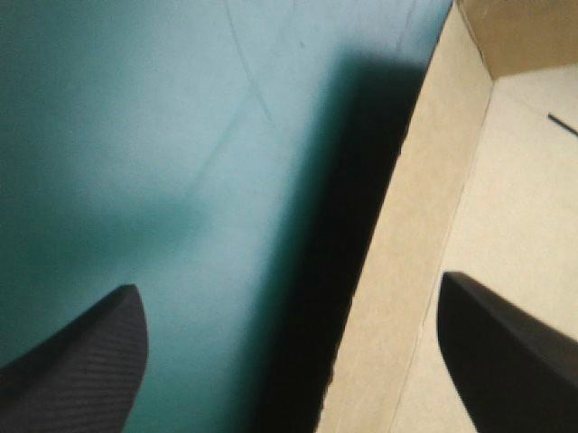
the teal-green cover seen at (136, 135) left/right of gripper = Left.
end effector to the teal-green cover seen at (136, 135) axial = 8.7 cm.
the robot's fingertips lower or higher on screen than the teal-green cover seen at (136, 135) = Lower.
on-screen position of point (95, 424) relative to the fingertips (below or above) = Below.
